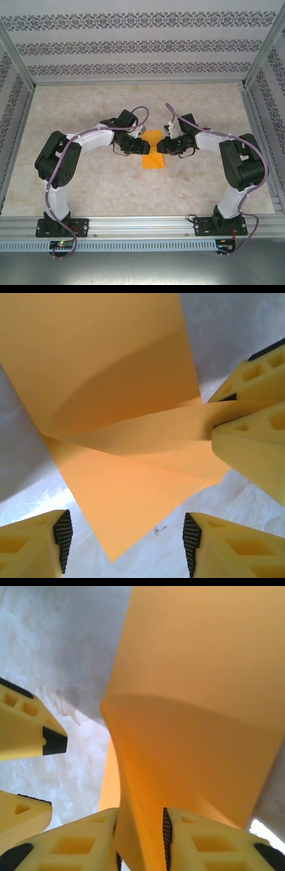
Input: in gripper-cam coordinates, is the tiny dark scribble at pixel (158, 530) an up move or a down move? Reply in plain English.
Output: I'd say down.
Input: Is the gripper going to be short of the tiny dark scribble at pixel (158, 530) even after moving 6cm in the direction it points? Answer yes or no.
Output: no
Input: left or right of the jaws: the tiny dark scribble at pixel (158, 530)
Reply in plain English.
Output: From what I can see, right.
